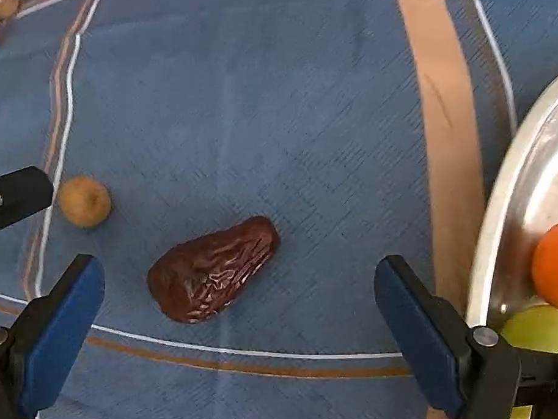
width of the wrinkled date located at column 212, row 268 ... 2.7 cm
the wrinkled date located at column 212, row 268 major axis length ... 5.5 cm
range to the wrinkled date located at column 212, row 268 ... 13.3 cm
